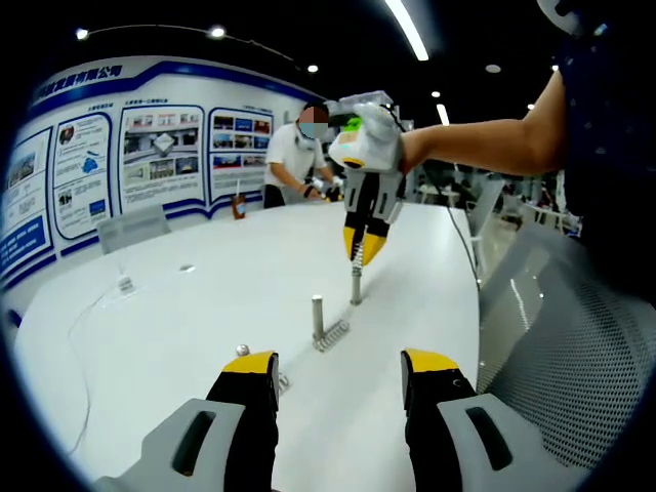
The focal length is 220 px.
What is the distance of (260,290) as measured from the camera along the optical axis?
36.2 centimetres

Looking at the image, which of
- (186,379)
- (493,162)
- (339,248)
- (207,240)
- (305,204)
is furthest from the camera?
(305,204)

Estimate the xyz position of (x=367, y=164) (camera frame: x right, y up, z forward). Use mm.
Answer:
(36, 98, 228)

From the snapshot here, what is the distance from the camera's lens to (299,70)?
97.07 inches

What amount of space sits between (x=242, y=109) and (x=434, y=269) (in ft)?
8.81

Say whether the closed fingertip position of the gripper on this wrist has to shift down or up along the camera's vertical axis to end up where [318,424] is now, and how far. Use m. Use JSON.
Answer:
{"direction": "down", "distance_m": 0.088}

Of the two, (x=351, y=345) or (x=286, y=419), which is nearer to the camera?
(x=286, y=419)

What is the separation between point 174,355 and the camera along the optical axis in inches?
7.57

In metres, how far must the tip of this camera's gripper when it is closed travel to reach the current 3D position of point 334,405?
0.09

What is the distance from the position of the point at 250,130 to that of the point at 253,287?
2.56 metres

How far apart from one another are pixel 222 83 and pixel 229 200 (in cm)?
143.4

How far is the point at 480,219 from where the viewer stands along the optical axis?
3.377 ft

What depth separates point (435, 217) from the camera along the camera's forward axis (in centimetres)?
103.7

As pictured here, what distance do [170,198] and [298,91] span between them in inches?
95.41

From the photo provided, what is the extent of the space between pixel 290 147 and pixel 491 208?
1.29m

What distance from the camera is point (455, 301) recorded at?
315 millimetres

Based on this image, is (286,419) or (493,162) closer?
(286,419)

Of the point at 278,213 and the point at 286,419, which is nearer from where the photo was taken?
the point at 286,419

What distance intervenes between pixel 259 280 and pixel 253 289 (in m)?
0.03

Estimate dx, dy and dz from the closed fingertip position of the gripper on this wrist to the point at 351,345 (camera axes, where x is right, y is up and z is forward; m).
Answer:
(0.015, -0.052, 0.124)

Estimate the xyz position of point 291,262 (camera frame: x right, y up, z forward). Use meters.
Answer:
(-0.098, -0.024, 0.483)

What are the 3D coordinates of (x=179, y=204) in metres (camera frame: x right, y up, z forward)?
(-1.553, 0.477, 1.737)

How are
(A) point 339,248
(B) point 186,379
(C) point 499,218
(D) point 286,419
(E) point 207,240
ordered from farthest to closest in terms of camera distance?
(C) point 499,218, (E) point 207,240, (A) point 339,248, (B) point 186,379, (D) point 286,419

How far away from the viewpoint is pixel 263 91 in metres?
2.15

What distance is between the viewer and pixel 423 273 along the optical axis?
42.2cm

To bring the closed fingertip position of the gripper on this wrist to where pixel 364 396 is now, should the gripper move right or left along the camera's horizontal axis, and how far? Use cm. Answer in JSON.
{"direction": "right", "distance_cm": 2.4}

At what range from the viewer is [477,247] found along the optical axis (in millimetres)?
872
